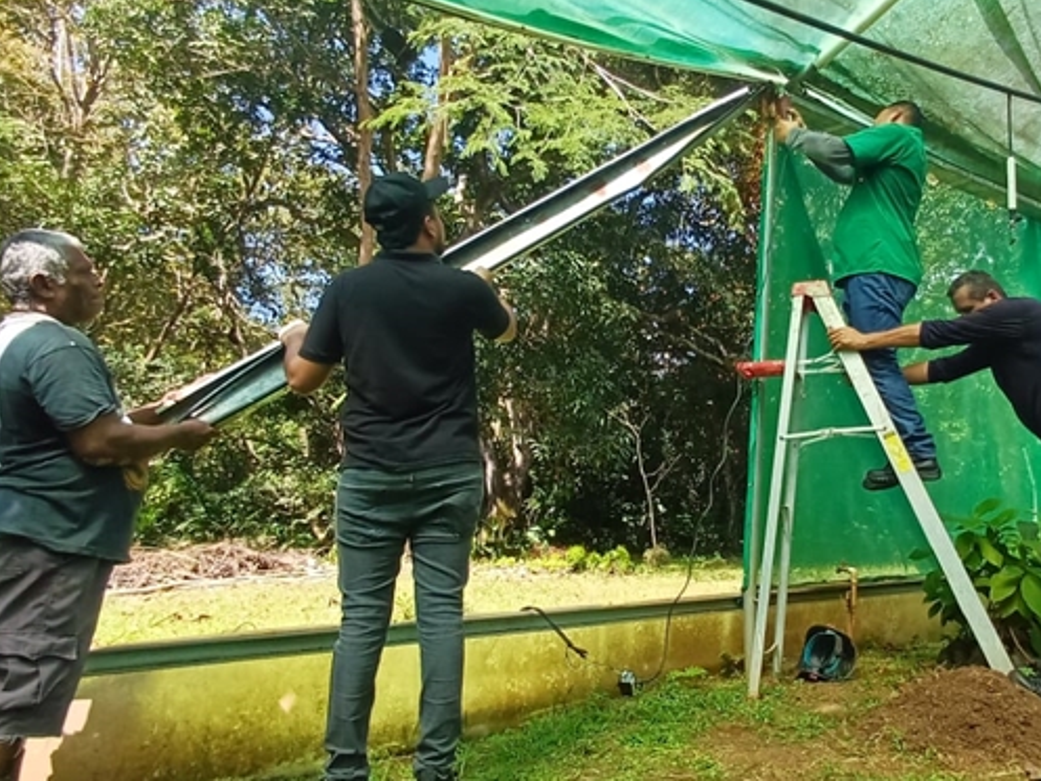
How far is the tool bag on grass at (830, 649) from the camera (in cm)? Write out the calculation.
Endpoints: (800, 653), (857, 653)
True span: about 18.4 cm
Span in the image = 857 - 800 = 57 px
Focal length: about 940 px
Depth = focal length * true span / span in the image = 940 * 18.4 / 57 = 303.4 cm
